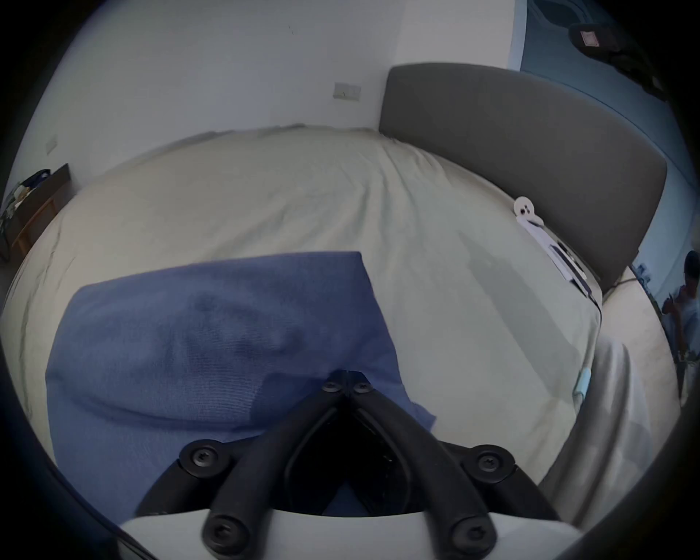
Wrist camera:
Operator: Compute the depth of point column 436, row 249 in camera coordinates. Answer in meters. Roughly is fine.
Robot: 0.23 m
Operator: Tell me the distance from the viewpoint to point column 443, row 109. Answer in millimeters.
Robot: 663 mm
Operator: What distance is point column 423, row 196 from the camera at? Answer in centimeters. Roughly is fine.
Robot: 35 cm
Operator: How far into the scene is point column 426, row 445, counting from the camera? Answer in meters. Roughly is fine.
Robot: 0.05 m
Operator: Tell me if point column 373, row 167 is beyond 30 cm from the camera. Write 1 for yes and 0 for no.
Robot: 1
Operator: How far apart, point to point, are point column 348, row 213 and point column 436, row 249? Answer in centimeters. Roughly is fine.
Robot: 12 cm
